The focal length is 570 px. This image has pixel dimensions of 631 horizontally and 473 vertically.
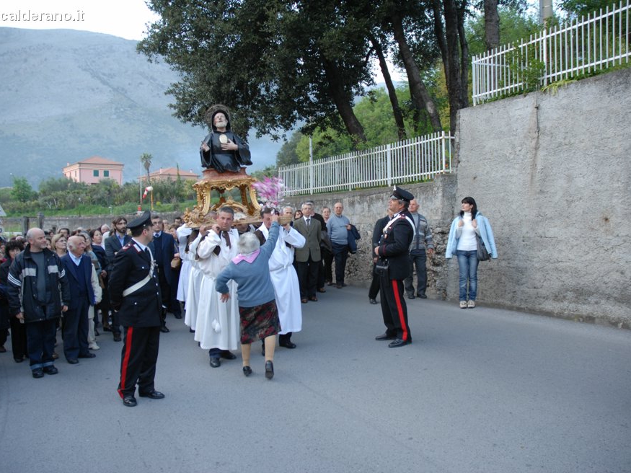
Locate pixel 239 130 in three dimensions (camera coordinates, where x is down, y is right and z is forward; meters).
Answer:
(-3.53, -2.54, 19.10)

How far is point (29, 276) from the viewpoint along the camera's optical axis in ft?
23.6

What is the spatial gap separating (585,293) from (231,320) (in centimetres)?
549

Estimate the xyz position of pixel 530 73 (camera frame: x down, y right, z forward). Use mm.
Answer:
(-2836, 3748, 10016)

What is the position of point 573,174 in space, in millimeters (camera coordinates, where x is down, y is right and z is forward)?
(-992, 4155, 9242)

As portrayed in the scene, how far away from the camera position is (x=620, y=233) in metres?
8.46

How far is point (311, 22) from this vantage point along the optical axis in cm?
1514

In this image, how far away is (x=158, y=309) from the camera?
595 centimetres

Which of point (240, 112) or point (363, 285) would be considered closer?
point (363, 285)

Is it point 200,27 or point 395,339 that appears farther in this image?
point 200,27

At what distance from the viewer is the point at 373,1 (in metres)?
15.9

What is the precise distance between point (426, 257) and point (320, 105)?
914cm

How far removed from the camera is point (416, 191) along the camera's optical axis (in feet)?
42.3

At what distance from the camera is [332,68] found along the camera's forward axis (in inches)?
699

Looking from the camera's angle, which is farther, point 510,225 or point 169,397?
point 510,225

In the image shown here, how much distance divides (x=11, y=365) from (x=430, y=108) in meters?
12.3

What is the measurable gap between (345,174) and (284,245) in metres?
8.73

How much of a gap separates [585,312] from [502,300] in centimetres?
179

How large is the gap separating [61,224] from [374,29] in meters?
35.2

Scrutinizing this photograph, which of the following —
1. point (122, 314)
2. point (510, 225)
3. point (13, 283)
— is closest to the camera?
point (122, 314)

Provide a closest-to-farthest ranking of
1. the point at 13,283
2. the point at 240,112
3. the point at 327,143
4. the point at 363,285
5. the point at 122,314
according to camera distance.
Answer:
the point at 122,314, the point at 13,283, the point at 363,285, the point at 240,112, the point at 327,143

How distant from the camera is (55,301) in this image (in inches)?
288

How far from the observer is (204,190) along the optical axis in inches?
391
